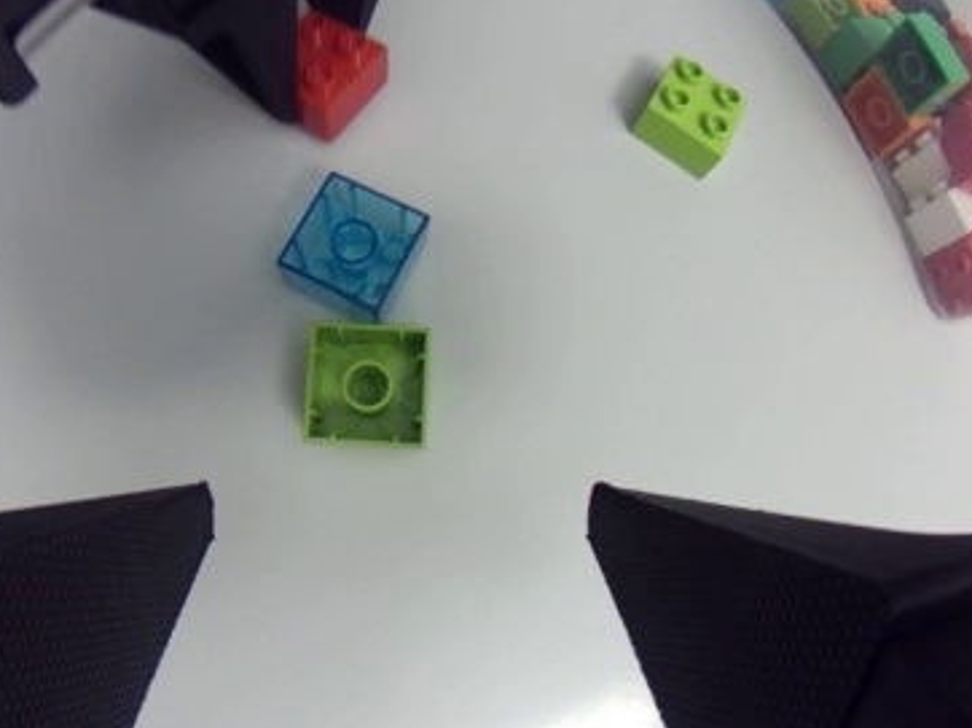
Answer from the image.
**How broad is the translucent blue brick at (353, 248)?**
32mm.

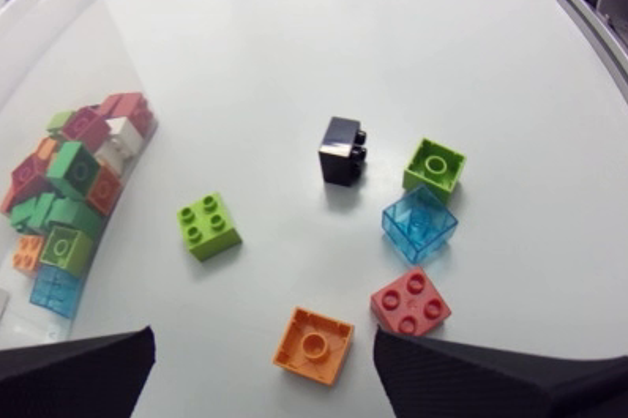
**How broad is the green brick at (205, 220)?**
30mm.

